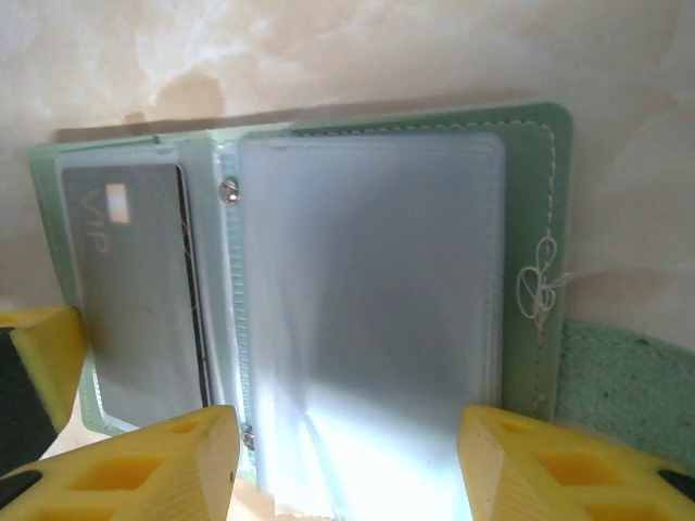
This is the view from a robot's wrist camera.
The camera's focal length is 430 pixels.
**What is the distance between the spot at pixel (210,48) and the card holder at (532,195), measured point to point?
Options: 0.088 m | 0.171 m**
0.088 m

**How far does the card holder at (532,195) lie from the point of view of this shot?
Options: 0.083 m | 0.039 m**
0.083 m

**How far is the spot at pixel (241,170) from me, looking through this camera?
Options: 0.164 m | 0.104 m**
0.104 m

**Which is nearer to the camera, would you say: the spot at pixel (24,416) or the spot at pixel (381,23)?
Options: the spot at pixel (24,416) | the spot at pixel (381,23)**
the spot at pixel (381,23)

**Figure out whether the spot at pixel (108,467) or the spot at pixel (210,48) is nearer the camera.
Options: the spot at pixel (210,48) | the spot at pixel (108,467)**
the spot at pixel (108,467)

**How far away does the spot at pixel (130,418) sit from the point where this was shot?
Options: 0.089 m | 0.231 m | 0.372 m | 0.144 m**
0.144 m

